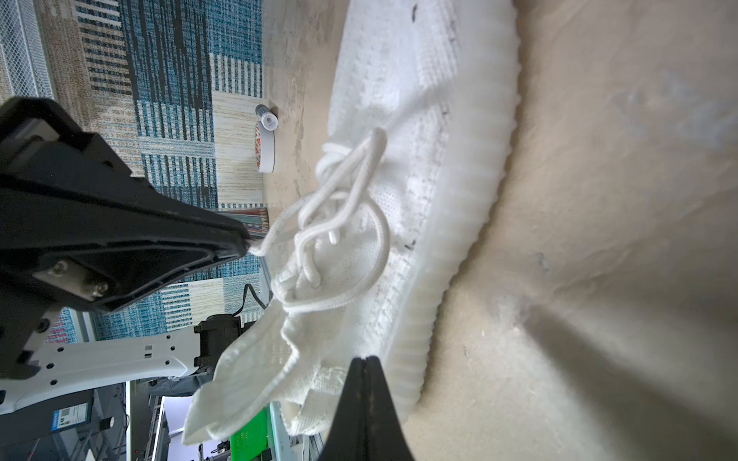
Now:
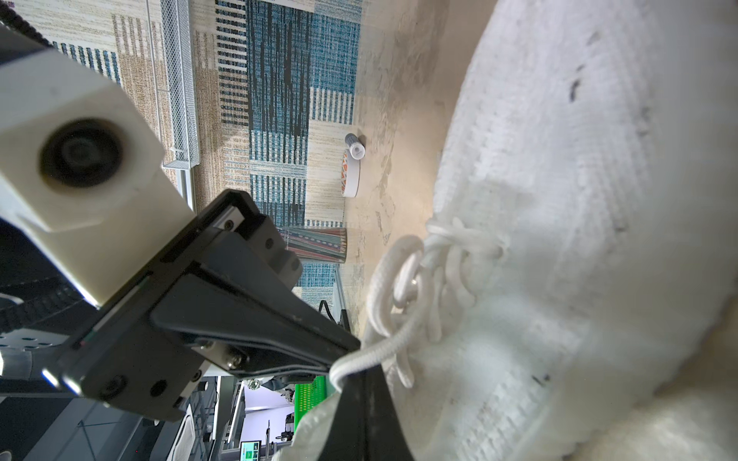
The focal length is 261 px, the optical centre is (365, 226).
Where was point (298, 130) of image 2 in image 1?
[199, 102]
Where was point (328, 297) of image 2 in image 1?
[254, 283]
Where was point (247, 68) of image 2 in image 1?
[121, 23]
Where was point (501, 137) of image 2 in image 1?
[376, 65]
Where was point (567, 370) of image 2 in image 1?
[425, 231]
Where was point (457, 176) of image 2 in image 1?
[346, 103]
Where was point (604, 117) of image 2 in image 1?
[430, 30]
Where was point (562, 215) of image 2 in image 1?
[412, 112]
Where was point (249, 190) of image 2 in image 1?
[143, 173]
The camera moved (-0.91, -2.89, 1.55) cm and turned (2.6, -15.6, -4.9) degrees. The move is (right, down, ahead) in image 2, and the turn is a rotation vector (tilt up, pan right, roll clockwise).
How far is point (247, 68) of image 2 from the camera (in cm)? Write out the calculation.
In image 1: (121, 23)
Lens distortion: small, but non-square pixels can throw off triangulation
Estimated depth ~ 60.1 cm
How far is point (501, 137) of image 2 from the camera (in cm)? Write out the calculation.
In image 1: (376, 65)
Lens distortion: small, but non-square pixels can throw off triangulation
Estimated depth ~ 9.8 cm
